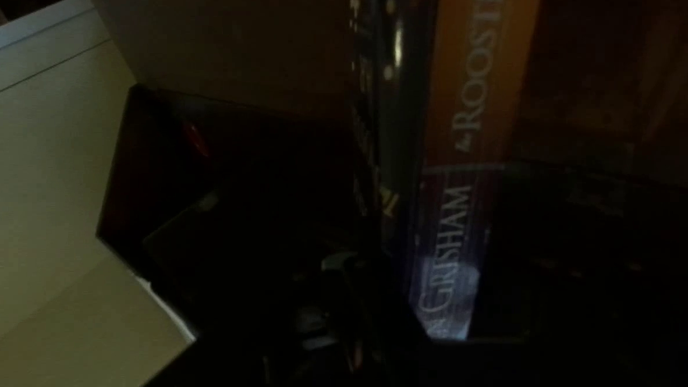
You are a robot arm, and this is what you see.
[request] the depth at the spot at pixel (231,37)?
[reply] 55.1 cm
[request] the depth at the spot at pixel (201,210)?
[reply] 68.5 cm
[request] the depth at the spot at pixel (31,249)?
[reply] 108.0 cm
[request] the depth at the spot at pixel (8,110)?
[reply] 91.8 cm
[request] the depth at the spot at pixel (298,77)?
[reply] 51.2 cm
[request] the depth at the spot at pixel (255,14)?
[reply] 48.6 cm
